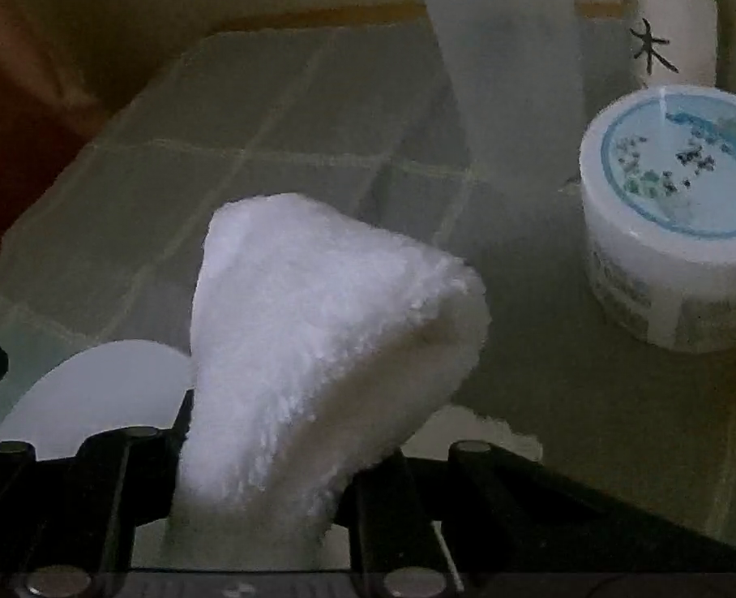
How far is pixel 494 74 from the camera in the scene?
0.792 ft

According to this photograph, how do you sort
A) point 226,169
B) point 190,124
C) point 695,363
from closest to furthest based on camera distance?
point 695,363
point 226,169
point 190,124

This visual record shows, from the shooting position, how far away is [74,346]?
30.0cm

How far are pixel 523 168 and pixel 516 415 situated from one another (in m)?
0.124

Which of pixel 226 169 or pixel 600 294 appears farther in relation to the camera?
pixel 226 169

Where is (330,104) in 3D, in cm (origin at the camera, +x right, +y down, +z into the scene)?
(-2.2, -12.5, 37.7)

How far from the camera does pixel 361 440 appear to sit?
8.8 cm

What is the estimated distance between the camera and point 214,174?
364 millimetres

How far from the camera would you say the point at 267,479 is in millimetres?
82

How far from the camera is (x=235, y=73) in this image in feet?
1.453

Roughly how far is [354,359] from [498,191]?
0.729ft

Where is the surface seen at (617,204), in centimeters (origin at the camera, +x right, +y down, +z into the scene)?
(8.6, -3.0, 19.3)

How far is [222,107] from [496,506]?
398 mm

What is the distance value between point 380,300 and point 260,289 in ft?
0.069

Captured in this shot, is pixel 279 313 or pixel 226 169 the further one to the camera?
pixel 226 169

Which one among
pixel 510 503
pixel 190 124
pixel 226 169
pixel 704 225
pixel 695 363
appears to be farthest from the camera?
pixel 190 124

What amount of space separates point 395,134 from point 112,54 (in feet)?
1.458

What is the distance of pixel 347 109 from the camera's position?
367 mm

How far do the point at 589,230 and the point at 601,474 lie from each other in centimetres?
8.7

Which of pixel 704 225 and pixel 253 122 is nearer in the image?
pixel 704 225

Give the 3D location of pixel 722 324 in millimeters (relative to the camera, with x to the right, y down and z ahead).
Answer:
(128, 11, 189)

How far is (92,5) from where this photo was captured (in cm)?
55.4

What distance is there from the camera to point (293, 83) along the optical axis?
1.331 ft
